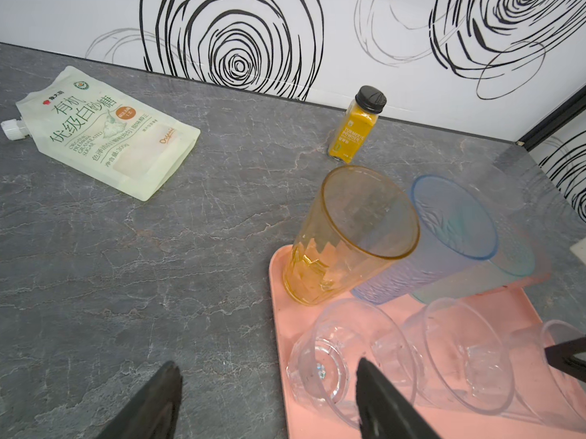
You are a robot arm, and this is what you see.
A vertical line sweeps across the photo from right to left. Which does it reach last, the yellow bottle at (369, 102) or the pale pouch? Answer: the pale pouch
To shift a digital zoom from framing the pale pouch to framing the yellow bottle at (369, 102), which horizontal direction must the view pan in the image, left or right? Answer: right
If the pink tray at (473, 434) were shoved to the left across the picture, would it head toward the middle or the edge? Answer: the middle
